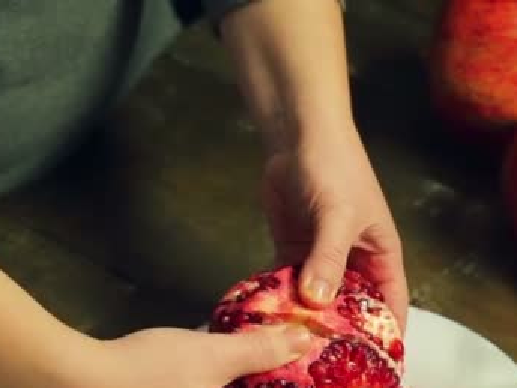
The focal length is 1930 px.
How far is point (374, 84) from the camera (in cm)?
110.3
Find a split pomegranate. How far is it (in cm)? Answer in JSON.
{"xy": [328, 367], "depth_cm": 82.7}
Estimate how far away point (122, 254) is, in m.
0.991
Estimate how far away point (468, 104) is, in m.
1.036
